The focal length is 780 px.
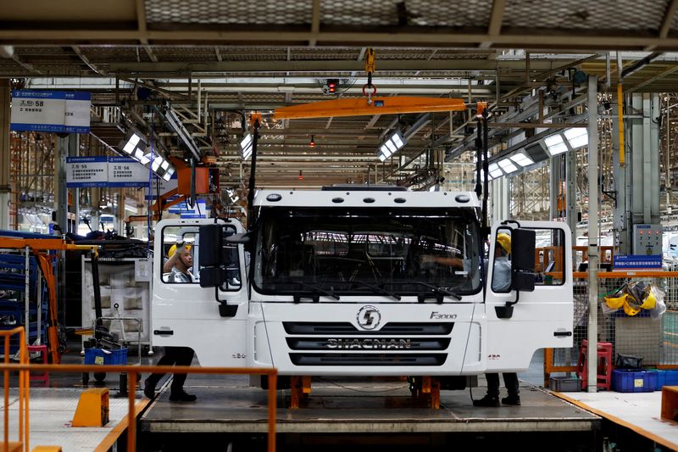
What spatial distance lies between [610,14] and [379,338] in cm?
376

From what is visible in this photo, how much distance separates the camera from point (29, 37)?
5.49 metres

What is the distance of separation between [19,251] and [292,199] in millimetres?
8707

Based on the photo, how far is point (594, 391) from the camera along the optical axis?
10.6 meters

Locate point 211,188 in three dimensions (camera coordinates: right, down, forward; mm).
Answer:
(-3146, -920, 19344)

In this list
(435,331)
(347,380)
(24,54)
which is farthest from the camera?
(24,54)

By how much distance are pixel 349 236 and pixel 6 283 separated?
7379 millimetres

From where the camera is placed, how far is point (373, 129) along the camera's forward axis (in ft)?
61.6

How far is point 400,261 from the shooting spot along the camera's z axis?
26.5ft

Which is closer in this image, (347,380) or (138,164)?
(347,380)

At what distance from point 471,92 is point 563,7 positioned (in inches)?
331

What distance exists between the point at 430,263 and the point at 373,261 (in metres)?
0.60

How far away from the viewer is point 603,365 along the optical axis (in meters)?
10.9

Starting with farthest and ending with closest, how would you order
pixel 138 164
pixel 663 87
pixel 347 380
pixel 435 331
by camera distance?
pixel 138 164 → pixel 663 87 → pixel 347 380 → pixel 435 331

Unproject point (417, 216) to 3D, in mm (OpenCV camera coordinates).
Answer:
(824, -98, 8242)

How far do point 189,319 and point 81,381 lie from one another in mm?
4111

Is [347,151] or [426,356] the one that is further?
[347,151]

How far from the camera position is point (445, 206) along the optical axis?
26.6 ft

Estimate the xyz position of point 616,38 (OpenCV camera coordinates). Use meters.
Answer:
(2.00, -1.35, 5.65)

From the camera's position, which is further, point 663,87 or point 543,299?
point 663,87

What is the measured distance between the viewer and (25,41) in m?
5.60

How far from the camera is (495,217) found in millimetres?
27828

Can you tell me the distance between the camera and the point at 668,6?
5.45m
